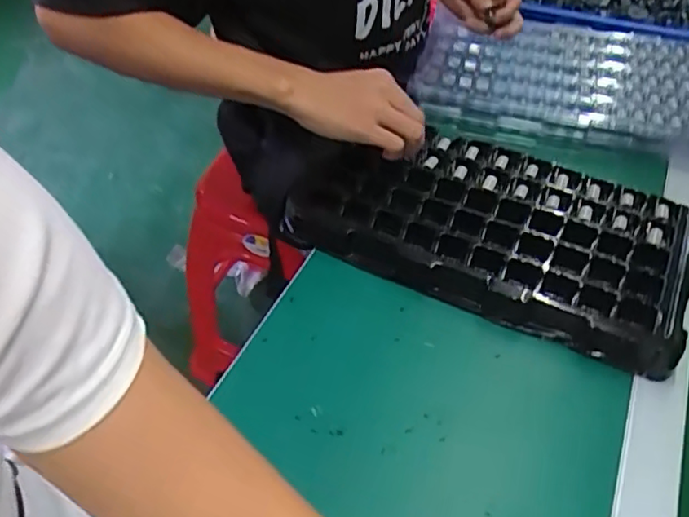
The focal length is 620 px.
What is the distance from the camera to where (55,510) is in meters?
0.41

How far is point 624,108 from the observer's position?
0.68 metres

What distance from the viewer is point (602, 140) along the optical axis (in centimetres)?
66.3

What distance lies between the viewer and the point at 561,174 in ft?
2.01

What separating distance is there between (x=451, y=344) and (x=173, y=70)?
35.2cm

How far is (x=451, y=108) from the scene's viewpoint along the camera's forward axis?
690 mm

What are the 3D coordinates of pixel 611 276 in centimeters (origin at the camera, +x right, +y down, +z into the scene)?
(23.3, 1.5, 52.7)

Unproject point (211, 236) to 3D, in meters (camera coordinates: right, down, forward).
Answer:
(-0.217, -0.037, 1.024)

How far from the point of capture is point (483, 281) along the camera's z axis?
513 mm

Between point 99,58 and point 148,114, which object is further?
point 148,114

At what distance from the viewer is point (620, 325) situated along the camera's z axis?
1.595 ft

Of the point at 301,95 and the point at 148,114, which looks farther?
the point at 148,114

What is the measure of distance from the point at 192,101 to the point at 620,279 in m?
1.15

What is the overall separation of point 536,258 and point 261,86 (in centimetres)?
29.1

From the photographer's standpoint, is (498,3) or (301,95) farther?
(498,3)

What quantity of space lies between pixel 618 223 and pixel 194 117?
111.0cm

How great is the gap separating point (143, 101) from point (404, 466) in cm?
130.8

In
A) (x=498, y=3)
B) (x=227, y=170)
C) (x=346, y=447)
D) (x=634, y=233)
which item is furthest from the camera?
(x=227, y=170)

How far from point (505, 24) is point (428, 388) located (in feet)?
1.45

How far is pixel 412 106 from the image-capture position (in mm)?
590

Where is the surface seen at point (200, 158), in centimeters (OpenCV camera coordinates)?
(-34.6, -24.0, 150.0)

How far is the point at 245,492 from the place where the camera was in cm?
27.1

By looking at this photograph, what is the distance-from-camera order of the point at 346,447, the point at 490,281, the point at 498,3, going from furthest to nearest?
the point at 498,3, the point at 490,281, the point at 346,447
